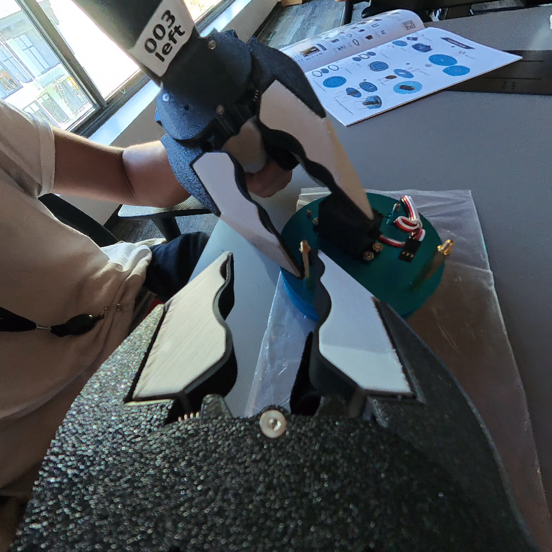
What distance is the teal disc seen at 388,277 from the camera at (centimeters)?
15.8 cm from the camera.
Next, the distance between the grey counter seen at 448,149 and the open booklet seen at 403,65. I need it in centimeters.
About 23.4 cm, straight-line.
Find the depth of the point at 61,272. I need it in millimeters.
Depth: 316 mm.
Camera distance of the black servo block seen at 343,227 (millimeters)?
The camera is 156 mm from the black servo block seen at 343,227.
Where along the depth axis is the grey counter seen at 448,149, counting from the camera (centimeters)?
Maybe 27.6 cm.
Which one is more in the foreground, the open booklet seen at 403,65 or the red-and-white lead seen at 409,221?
the red-and-white lead
